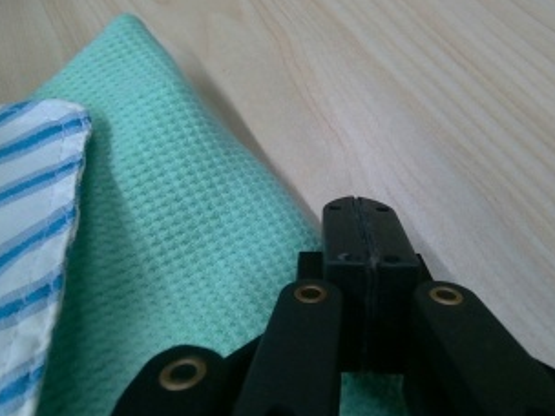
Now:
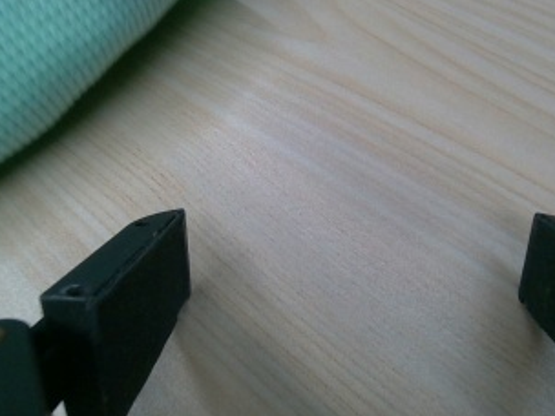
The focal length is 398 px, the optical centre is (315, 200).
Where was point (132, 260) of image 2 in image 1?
on the gripper
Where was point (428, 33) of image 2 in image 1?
out of view
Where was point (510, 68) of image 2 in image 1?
out of view
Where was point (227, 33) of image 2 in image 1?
out of view
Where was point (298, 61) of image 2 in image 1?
out of view
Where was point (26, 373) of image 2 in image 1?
on the gripper
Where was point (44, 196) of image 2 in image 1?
out of view
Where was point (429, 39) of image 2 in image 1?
out of view
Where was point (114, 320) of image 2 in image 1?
on the gripper
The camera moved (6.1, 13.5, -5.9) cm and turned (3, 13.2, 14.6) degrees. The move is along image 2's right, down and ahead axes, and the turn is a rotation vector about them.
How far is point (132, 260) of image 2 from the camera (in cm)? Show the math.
Match in image 1: it moves with the camera, so can't triangulate
Estimated depth ≈ 6.1 cm
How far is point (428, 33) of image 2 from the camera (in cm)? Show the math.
Match in image 1: out of view, so can't triangulate
Estimated depth ≈ 14.7 cm
